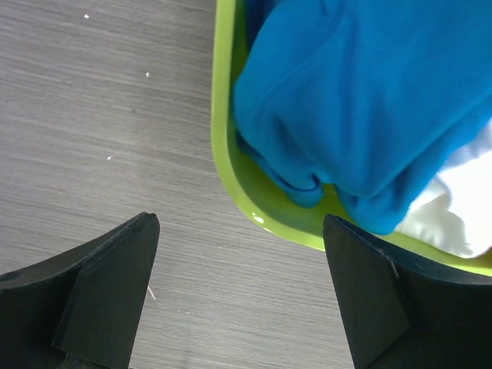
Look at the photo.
Q1. Determine how far the end effector tips are from the cloth located at 359,94. Report lengths in mm.
A1. around 79 mm

